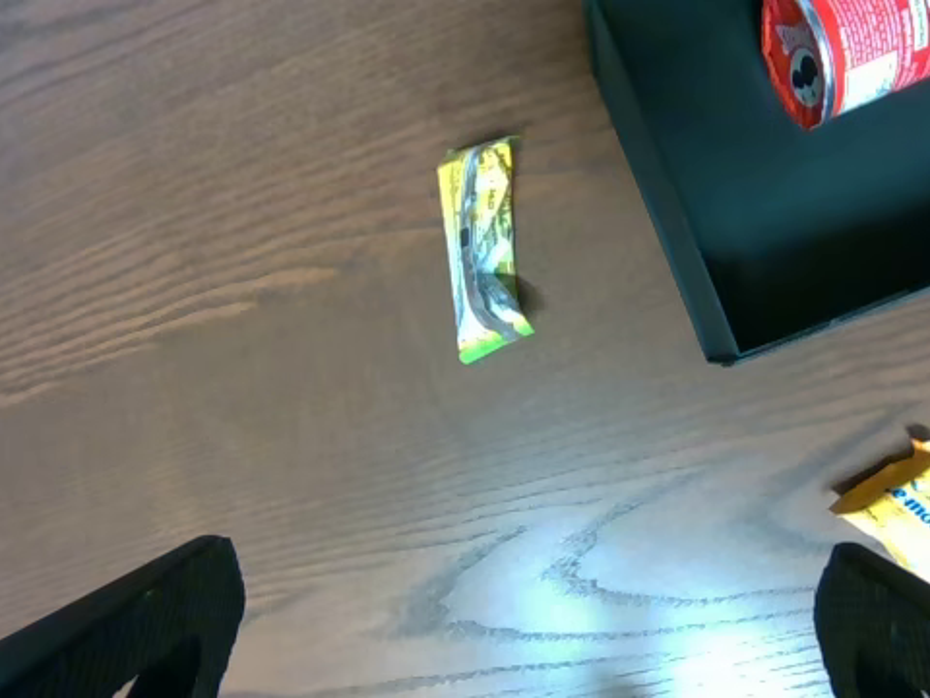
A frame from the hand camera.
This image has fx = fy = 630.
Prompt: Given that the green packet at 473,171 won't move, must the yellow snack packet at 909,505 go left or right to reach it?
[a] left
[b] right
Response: [a] left

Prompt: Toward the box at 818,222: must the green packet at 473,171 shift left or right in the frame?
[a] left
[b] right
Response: [b] right

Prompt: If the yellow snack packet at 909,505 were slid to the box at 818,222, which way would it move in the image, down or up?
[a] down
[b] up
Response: [b] up

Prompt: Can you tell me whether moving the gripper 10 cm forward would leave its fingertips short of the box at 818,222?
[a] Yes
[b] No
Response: [a] Yes

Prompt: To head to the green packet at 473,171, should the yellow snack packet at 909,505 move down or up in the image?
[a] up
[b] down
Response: [a] up

